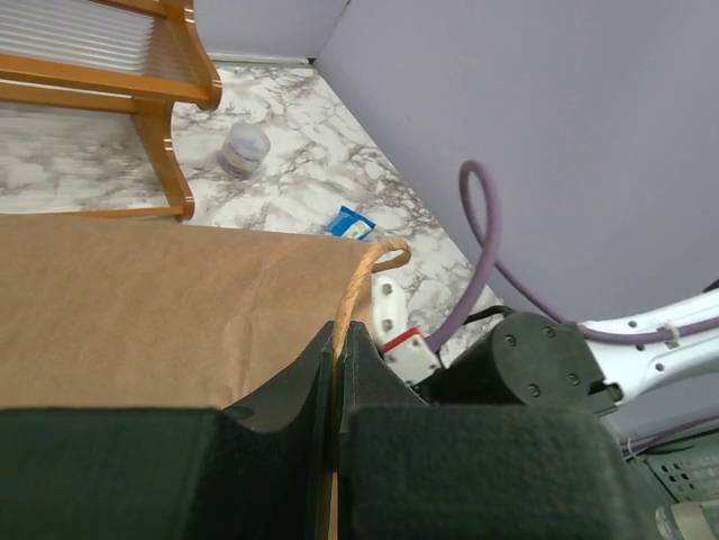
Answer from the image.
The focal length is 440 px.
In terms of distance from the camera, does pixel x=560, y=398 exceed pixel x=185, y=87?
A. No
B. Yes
A. No
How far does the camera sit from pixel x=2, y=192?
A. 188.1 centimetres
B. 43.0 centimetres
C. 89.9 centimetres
B. 43.0 centimetres
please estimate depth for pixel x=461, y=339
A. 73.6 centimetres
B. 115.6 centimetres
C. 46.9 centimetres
A. 73.6 centimetres
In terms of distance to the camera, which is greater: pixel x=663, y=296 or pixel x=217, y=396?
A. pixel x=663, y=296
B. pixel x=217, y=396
A. pixel x=663, y=296
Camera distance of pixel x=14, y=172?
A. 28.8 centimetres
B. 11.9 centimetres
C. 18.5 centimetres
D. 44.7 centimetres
D. 44.7 centimetres
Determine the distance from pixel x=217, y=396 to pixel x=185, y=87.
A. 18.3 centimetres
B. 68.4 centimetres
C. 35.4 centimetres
C. 35.4 centimetres
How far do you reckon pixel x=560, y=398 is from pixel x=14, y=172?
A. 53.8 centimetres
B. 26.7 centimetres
A. 53.8 centimetres
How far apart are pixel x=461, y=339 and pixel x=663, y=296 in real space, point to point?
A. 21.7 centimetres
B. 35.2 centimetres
B. 35.2 centimetres
